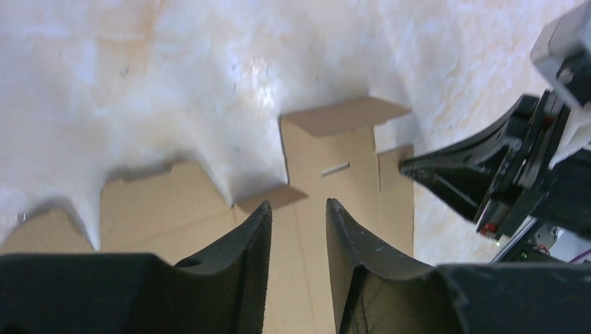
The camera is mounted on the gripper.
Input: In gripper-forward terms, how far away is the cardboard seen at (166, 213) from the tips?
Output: ~0.027 metres
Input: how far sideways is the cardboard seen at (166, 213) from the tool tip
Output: 0.093 metres to the left
